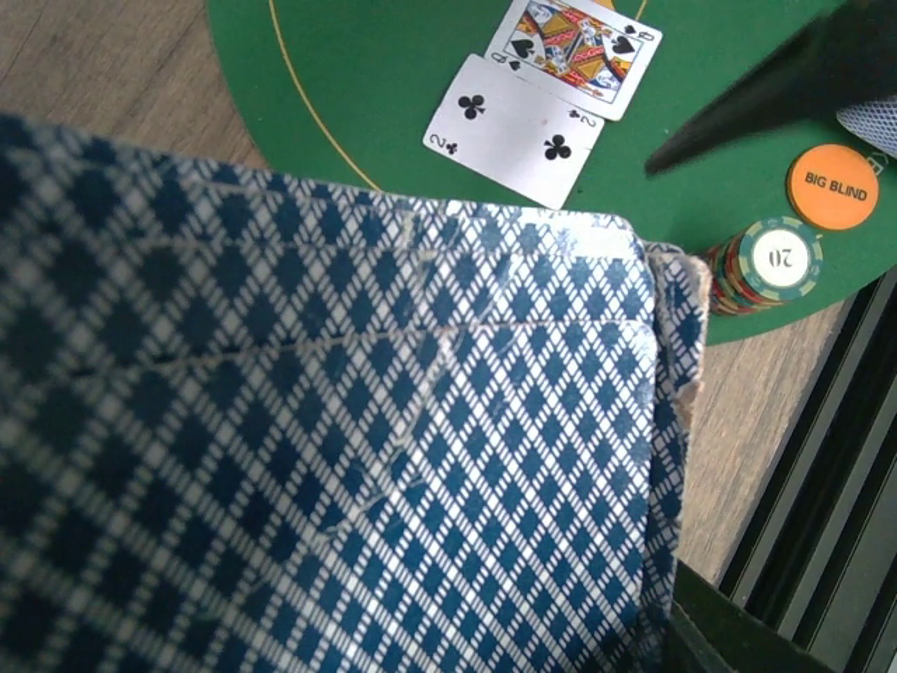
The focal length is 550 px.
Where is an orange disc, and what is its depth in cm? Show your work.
Location: (833, 182)
Opposite edges: (833, 145), (833, 229)
Size in pixels = 229 - 145 = 84 px
True size ≈ 4.8 cm
Distance from the camera = focal length × true size / size in pixels = 550 × 4.8 / 84 = 31.4 cm
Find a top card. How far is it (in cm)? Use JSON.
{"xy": [578, 49], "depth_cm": 30.9}
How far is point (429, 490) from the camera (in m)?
0.05
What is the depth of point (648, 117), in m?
0.30
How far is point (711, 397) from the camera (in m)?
0.29
